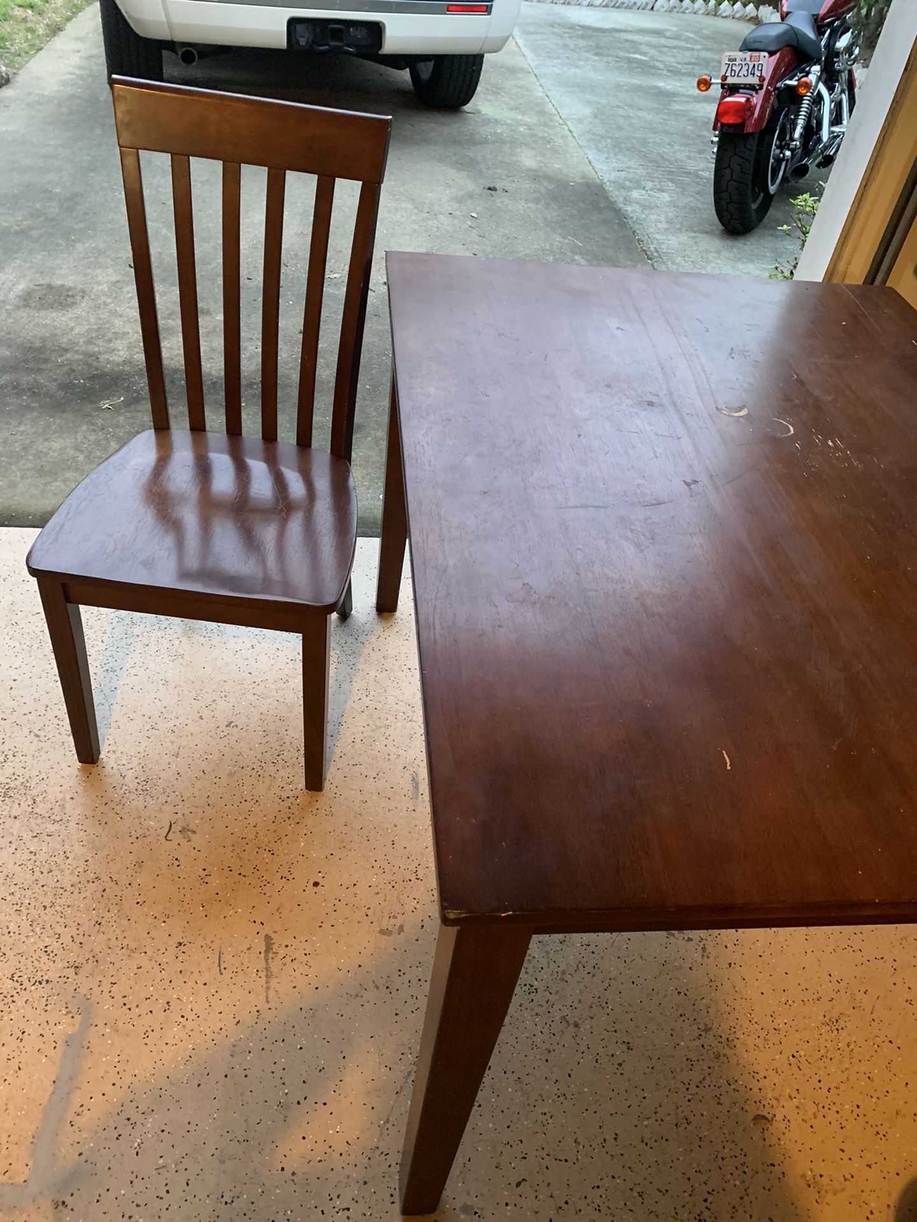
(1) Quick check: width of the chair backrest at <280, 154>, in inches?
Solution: About 13.7 inches.
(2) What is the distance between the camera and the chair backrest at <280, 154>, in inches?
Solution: Maybe 68.0 inches.
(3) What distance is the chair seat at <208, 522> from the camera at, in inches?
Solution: About 69.1 inches from the camera.
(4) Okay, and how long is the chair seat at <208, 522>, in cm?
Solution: Best guess, 43.7 centimeters.
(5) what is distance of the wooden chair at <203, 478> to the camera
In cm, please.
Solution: Looks like 183.5 centimeters.
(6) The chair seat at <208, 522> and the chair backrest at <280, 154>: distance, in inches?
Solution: approx 20.8 inches
